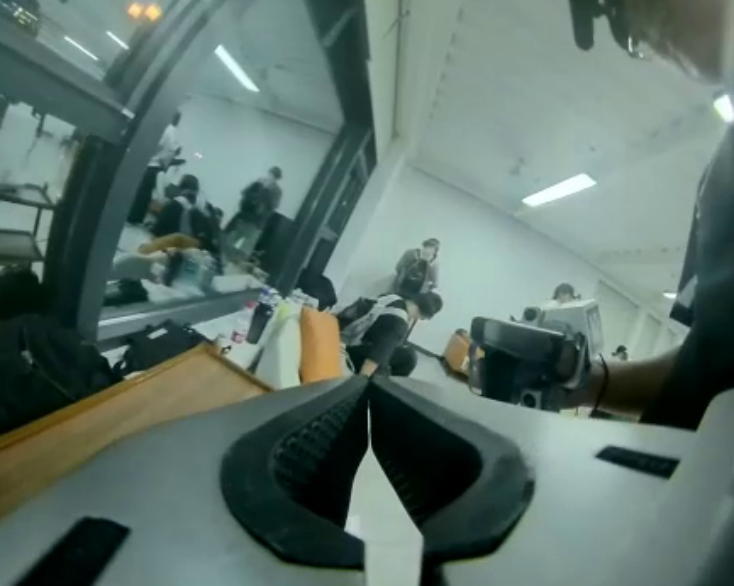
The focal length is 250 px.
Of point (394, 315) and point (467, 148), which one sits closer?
point (394, 315)

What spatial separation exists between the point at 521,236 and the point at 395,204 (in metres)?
2.204

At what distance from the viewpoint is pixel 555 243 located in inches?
150.82

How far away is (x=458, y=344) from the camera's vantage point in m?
3.753

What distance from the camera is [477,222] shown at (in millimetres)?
3886

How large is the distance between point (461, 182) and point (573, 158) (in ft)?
6.115

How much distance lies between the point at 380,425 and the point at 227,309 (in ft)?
5.026

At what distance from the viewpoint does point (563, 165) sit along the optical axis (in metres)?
2.178

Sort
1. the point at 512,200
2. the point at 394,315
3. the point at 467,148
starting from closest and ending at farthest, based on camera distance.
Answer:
1. the point at 394,315
2. the point at 467,148
3. the point at 512,200

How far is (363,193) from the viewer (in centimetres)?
297.8

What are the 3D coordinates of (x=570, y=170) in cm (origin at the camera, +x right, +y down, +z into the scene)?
(228.6, -128.7, 219.2)

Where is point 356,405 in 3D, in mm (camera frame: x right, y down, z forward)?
(-4, 47, 104)

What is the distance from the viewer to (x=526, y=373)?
0.770 ft

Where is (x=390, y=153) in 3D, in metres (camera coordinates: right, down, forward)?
(0.309, -1.760, 2.912)

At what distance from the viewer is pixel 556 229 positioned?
363.4 cm

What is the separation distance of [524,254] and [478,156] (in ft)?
6.334

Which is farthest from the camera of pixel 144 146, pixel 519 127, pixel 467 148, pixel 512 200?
pixel 512 200

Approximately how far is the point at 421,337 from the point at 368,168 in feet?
8.937

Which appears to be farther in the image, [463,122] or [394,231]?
[394,231]

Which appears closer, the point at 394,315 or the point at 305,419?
the point at 305,419

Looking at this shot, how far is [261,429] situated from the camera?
0.068 metres

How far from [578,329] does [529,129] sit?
9.107ft

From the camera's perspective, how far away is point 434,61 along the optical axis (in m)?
1.572
